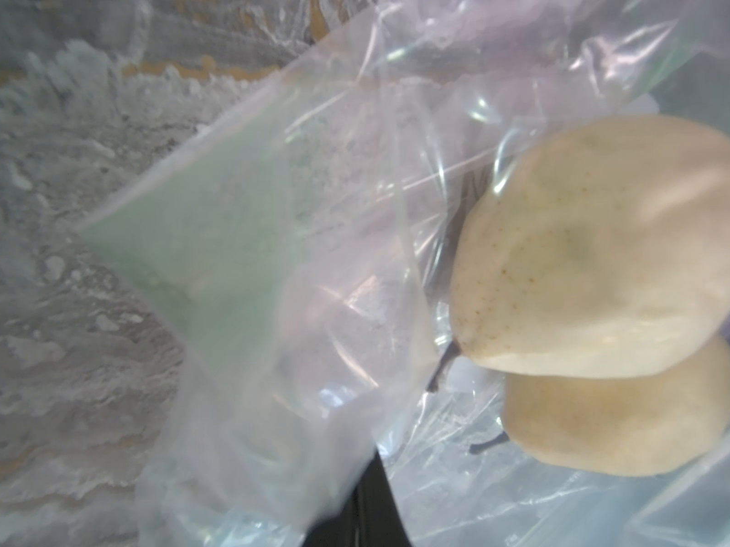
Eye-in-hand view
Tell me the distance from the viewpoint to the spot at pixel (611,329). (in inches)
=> Approximately 3.0 in.
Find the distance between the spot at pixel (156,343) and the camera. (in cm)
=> That's 8.6 cm.
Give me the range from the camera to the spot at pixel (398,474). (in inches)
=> It's roughly 6.3 in from the lens.
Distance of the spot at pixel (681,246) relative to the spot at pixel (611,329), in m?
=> It's about 0.022 m.
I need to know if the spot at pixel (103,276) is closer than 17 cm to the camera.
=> Yes.
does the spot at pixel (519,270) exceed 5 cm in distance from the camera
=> Yes.
